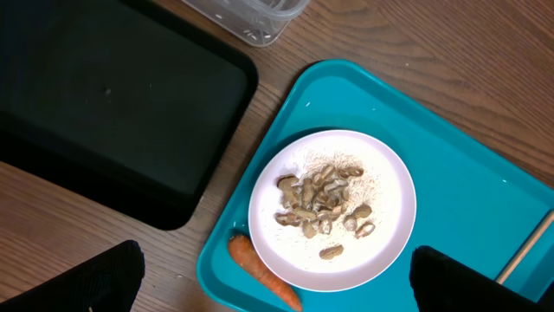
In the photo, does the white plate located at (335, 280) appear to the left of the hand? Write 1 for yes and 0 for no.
0
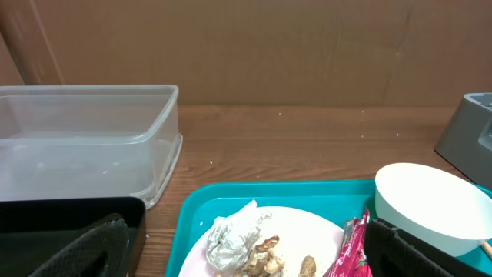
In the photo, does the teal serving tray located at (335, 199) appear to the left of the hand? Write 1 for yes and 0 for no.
0
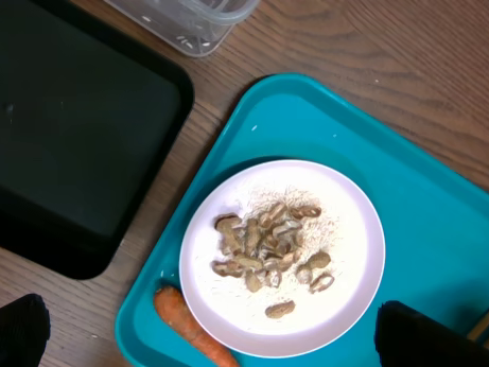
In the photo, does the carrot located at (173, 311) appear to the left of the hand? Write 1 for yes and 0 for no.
1
